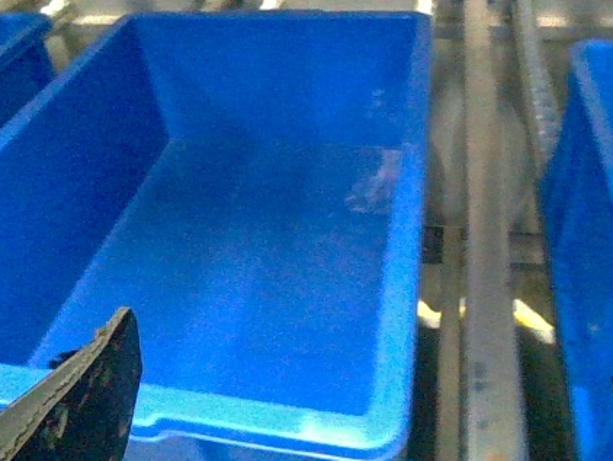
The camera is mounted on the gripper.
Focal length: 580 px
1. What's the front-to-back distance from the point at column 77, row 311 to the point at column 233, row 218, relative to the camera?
~0.096 m
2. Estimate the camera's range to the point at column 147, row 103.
~0.732 m
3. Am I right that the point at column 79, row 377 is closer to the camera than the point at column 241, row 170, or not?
yes
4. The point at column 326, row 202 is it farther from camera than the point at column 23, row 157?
yes
